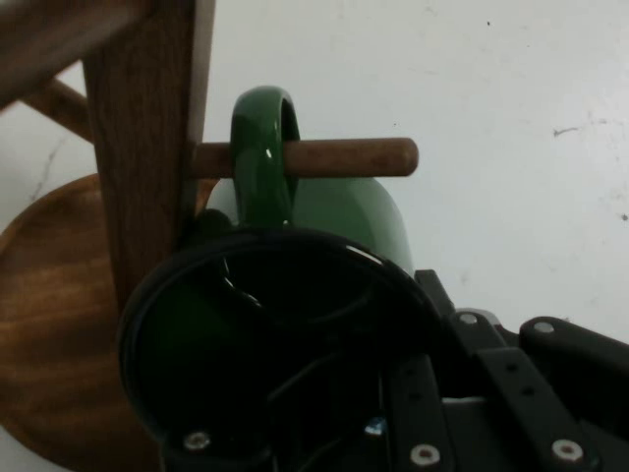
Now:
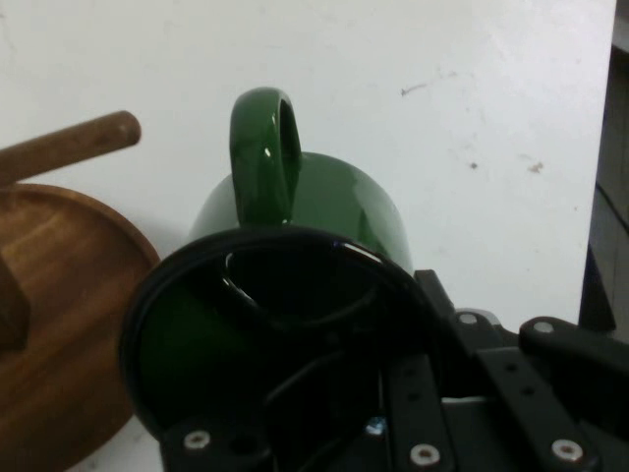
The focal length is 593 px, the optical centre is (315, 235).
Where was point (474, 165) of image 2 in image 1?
[624, 217]
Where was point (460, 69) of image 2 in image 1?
[610, 117]
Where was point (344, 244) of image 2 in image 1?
moved
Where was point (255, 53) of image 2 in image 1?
[412, 75]
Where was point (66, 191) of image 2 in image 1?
hidden
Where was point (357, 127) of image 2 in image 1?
[509, 162]
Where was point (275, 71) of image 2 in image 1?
[431, 95]
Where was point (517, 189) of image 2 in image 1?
out of view
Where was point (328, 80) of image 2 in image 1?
[482, 111]
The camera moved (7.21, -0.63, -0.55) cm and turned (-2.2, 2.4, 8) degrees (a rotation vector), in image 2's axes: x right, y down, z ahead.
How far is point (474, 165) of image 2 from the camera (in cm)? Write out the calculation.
Match in image 1: (624, 217)
Lens distortion: small
Without the rotation = (624, 217) rotated by (2.2, -2.4, -8) degrees = (587, 154)
Disparity in x = 587 - 474 = 113 px
Pixels from centre = 587 - 315 = 272 px
Depth = (focal length × move right - pixels from centre × move ahead) / disparity = (593 × 7.21 - 272 × (-0.55)) / 113 = (4275.53 - (-149.6)) / 113 = 4425.13 / 113 = 39.2 cm
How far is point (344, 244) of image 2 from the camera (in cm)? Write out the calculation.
Match in image 1: it moved, so can't triangulate
Depth by eye ≈ 14.1 cm
